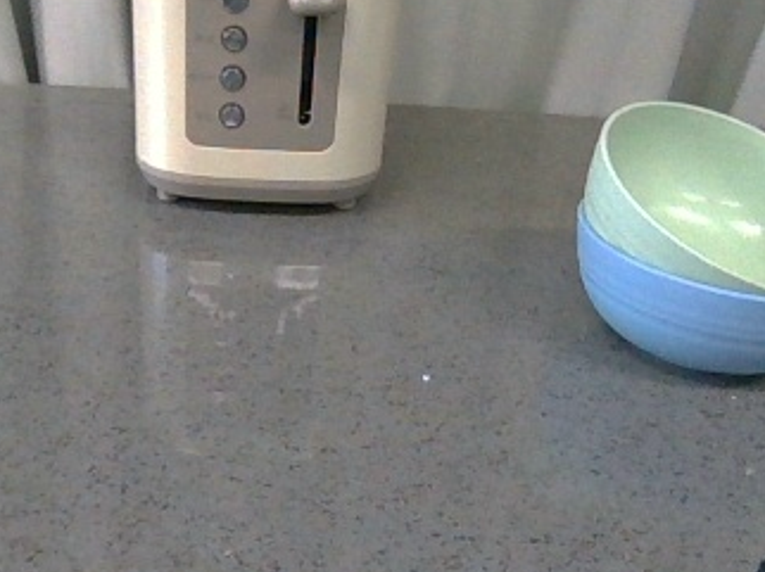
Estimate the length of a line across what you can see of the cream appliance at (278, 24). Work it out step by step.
Actual size ≈ 14.3 cm
Edges: (135, 20), (396, 28)
Size in the image = sqrt((396 - 135)^2 + (28 - 20)^2) = 261 px
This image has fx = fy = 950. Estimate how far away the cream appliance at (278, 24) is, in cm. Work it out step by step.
Depth = focal length * actual size / size in the image = 950 * 14.3 / 261 = 52.0 cm
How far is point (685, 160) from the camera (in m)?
0.473
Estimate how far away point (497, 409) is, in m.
0.400
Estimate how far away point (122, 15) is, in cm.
77.2
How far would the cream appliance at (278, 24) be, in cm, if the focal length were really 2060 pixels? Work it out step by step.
Depth = focal length * actual size / size in the image = 2060 * 14.3 / 261 = 112.9 cm
